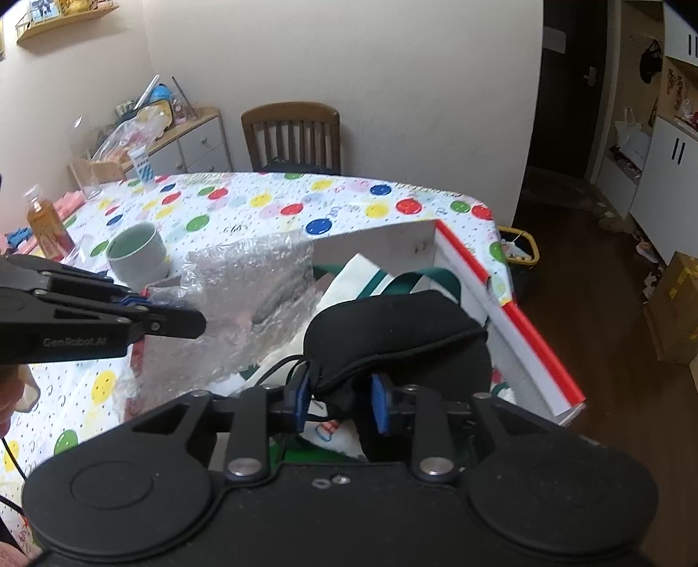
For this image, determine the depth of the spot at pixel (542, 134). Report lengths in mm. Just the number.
2091
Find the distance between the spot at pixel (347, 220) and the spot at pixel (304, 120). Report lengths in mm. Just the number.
859
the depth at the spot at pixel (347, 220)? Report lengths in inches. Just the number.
19.5
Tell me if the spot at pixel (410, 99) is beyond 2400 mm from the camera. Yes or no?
No.
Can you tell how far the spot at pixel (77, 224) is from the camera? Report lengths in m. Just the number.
0.623
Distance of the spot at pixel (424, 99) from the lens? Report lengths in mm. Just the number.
1001
